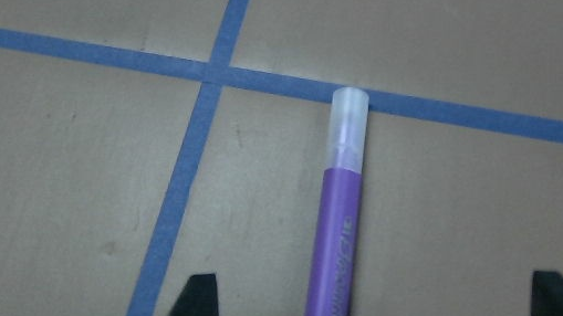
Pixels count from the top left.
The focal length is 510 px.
- How much distance separates the camera from the pen at (341, 246) in cm? Format: JSON
- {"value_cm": 19.1}
- how far sideways is the pen at (341, 246) from the tool tip
[cm] Format: JSON Count right as positive.
- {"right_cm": -1.1}
